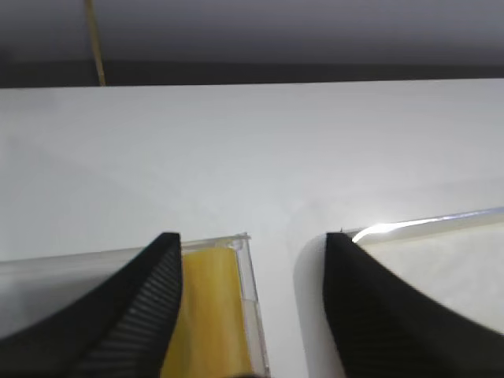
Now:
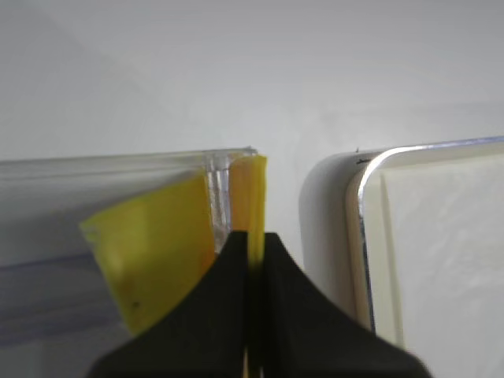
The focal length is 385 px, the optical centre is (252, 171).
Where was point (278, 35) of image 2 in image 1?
[269, 138]
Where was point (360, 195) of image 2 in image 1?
hidden
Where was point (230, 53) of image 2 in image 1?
[231, 154]
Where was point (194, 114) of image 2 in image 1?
[203, 204]
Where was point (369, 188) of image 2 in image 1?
hidden
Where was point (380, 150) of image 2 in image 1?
[359, 229]
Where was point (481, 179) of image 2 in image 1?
[456, 251]
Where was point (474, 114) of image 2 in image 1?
[442, 194]
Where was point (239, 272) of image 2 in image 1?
on the gripper
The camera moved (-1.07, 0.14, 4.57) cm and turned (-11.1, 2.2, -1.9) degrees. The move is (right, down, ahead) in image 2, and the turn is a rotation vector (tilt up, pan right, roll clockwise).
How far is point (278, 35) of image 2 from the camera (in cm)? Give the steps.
Match in image 1: (269, 138)
Lens distortion: small
Corrected for the turn = (269, 138) rotated by (11.1, -2.2, 1.9) degrees = (257, 61)
Disparity in y = 61 - 35 = 26 px
Pixels from centre = 61 - 171 = -110 px
Depth = (focal length * move down - pixels from centre * move ahead) / disparity = (385 * 0.14 - (-110) * 4.57) / 26 = (53.9 - (-502.7)) / 26 = 556.6 / 26 = 21.4 cm
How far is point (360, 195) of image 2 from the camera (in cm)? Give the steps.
Match in image 1: hidden, so can't triangulate
Estimated depth ~ 20.5 cm
